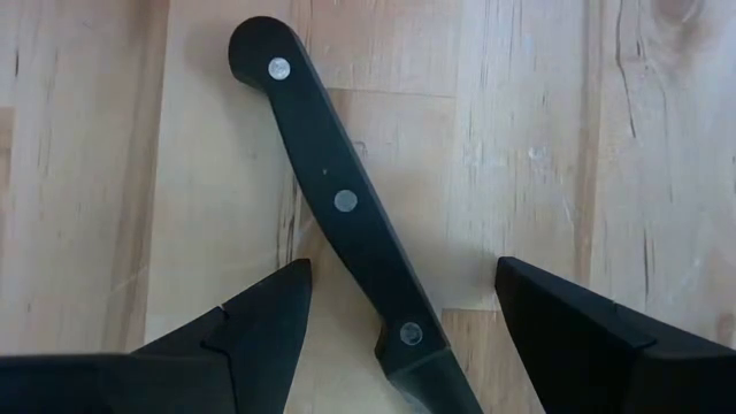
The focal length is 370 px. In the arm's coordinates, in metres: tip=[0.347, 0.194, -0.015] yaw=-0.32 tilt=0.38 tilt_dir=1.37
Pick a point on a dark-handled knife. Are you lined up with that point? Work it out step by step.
Dark-handled knife: at (344, 207)
Where the gripper would land: (413, 270)
Error right in the picture ≈ -0.019 m
Error up in the picture ≈ 0.018 m
Picture right, in the arm's axes = (cos(yaw), sin(yaw)) = (cos(-0.32), sin(-0.32)) = (0.949, -0.315)
Picture up, in the arm's axes = (-sin(yaw), cos(yaw)) = (0.315, 0.949)
Move = error right · picture right + error up · picture up = -0.019 · (0.949, -0.315) + 0.018 · (0.315, 0.949) = (-0.012, 0.023) m
Goal = tip + move = (0.347, 0.194) + (-0.012, 0.023) = (0.335, 0.217) m
Length of the move = √((-0.012)² + 0.023²) = 0.026 m
Lined up (within 0.02 m)? 0.026 ≥ 0.02, so no
